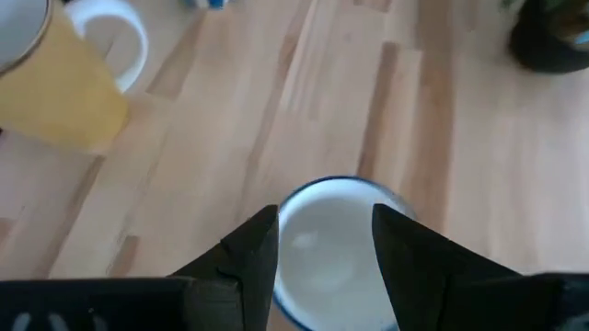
[INFO] left/right shift for the small potted plant: 0.22 metres right
[INFO] tool-frame up/down offset to the small potted plant: 0.07 metres up
[INFO] fingertips to the small potted plant along approach axis: 0.21 metres
